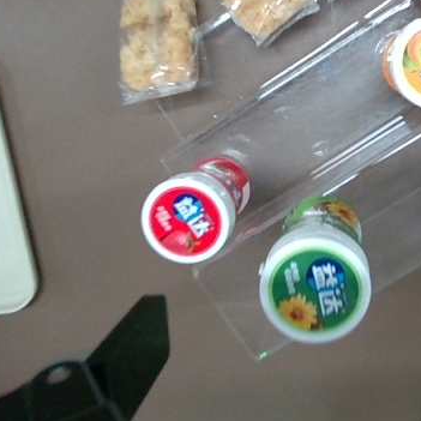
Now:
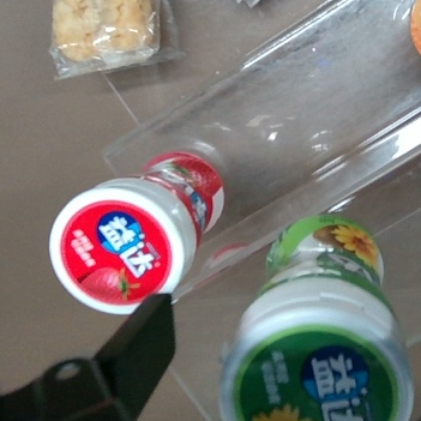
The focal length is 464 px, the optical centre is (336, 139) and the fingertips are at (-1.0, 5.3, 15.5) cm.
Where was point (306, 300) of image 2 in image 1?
[309, 235]
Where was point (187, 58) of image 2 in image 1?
[218, 86]
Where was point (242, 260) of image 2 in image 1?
[264, 230]
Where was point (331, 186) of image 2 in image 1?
[327, 179]
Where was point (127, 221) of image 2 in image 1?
[193, 199]
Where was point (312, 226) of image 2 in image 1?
[313, 202]
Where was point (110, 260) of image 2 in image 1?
[181, 226]
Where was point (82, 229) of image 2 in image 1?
[163, 205]
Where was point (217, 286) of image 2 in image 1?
[248, 247]
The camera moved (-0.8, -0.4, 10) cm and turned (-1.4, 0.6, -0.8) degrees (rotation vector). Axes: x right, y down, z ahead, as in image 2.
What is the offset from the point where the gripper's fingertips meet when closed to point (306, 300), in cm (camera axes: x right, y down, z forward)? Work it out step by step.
Match in image 1: (309, 235)
Lens distortion: small
Without the rotation = (309, 235) rotated by (1.4, -0.6, 0.8) degrees = (303, 223)
Disparity in y = 223 - 300 = -77 px
Pixels from centre = 223 - 139 = 84 px
Depth = (focal length · move down - pixels from centre · move ahead) / disparity = (464 · (-0.4) - 84 · 10) / (-77) = (-185.6 - 840) / (-77) = -1025.6 / (-77) = 13.3 cm
Right of the camera = (x - centre x) · depth / focal length = (306 - 336) · 13.3 / 464 = -0.9 cm
Down from the camera = (y - centre y) · depth / focal length = (300 - 139) · 13.3 / 464 = 4.6 cm
Offset = (right, down, depth) - fingertips = (-0.9, 4.6, 13.3) - (-1.0, 5.3, 15.5) = (0.1, -0.7, -2.2) cm
Would the fingertips close on that exact spot? yes
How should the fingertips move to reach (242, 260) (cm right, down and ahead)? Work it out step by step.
Match in image 1: (264, 230)
Lens distortion: small
Without the rotation = (264, 230) rotated by (1.4, -0.6, 0.8) degrees = (258, 217)
Disparity in y = 217 - 260 = -43 px
Pixels from centre = 217 - 139 = 78 px
Depth = (focal length · move down - pixels from centre · move ahead) / disparity = (464 · (-0.4) - 78 · 10) / (-43) = (-185.6 - 780) / (-43) = -965.6 / (-43) = 22.5 cm
Right of the camera = (x - centre x) · depth / focal length = (242 - 336) · 22.5 / 464 = -4.6 cm
Down from the camera = (y - centre y) · depth / focal length = (260 - 139) · 22.5 / 464 = 5.9 cm
Offset = (right, down, depth) - fingertips = (-4.6, 5.9, 22.5) - (-1.0, 5.3, 15.5) = (-3.6, 0.6, 7.0) cm
Would the fingertips close on that exact spot? no
